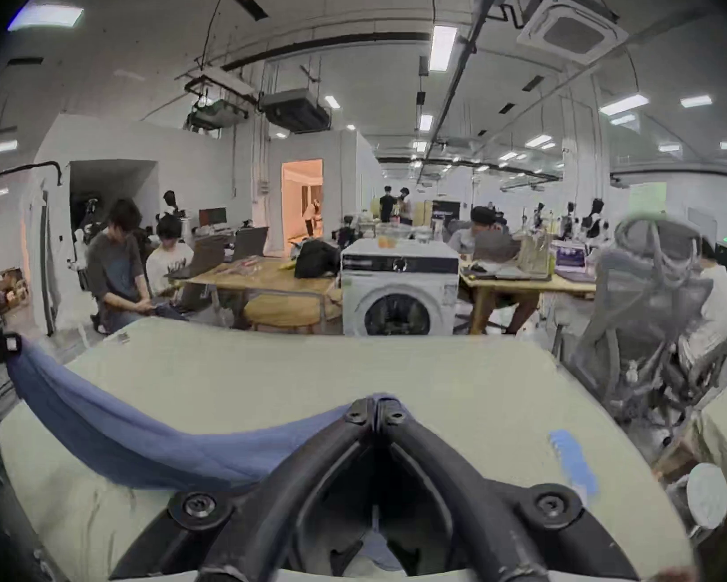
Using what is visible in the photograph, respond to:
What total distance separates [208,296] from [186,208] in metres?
4.131

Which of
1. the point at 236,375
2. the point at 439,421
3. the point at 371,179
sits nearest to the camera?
the point at 439,421

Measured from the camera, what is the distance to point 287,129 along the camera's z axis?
507.9cm

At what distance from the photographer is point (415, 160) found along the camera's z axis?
6.852 meters

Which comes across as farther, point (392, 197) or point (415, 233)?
point (392, 197)

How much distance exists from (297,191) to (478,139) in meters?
5.658

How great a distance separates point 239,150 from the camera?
16.449 ft

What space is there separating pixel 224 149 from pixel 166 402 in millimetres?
6422

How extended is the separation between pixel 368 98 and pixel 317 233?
4.338 metres

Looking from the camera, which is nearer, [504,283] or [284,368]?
[284,368]

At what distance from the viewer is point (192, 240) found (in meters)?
4.257

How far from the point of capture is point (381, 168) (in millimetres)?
7048

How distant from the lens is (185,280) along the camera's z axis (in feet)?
3.737

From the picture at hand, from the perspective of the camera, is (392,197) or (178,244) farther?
(392,197)

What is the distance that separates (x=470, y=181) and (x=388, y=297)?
6.986 metres

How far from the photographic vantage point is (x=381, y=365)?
0.805 metres

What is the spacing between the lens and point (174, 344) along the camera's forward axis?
0.868m

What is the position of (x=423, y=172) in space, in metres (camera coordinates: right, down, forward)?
(1.789, -3.584, 6.961)

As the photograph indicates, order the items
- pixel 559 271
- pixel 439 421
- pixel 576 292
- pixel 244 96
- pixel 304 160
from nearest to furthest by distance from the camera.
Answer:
pixel 439 421 → pixel 576 292 → pixel 559 271 → pixel 244 96 → pixel 304 160

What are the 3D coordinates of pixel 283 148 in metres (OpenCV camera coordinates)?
(-2.040, -3.558, 5.501)

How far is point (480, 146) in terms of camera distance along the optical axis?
6.482 metres

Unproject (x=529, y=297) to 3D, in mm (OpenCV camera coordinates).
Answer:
(1177, 45, 1547)

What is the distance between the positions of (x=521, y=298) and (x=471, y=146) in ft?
22.906
